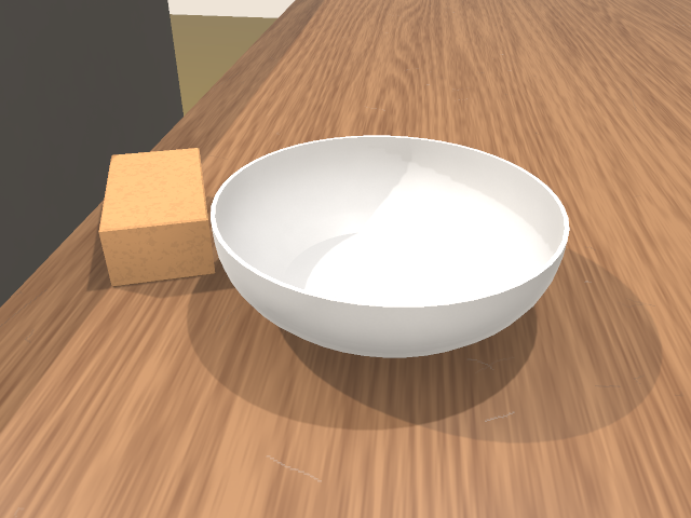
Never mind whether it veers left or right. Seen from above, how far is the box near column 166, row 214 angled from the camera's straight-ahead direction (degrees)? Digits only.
14
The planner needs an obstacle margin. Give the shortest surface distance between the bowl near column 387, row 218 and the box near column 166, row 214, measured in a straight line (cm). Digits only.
0.9
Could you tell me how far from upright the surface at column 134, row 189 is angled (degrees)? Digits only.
90
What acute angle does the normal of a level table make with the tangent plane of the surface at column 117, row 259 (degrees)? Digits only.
0
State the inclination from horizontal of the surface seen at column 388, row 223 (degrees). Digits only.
35
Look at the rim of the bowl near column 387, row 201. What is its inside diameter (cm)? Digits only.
14.2
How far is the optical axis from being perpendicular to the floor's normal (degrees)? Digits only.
33
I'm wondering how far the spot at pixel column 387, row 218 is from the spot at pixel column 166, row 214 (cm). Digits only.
11.1
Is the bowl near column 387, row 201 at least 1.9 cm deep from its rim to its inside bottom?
Yes.
